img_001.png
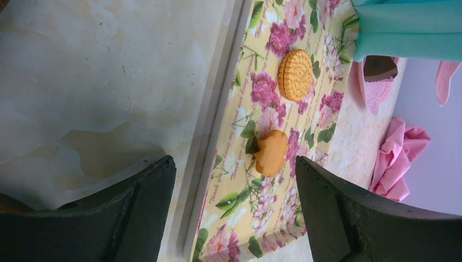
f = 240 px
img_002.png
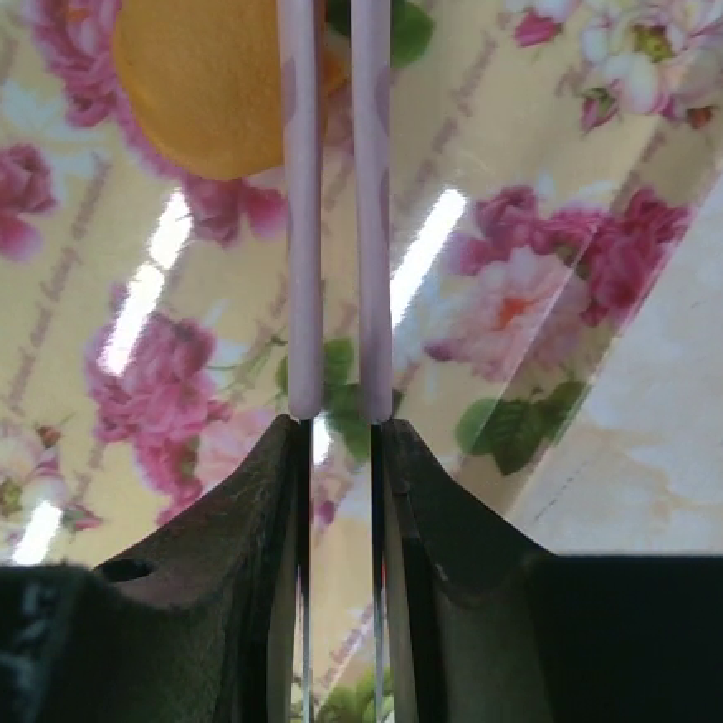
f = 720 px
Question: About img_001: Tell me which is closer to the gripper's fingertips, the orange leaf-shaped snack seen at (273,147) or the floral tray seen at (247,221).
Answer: orange leaf-shaped snack

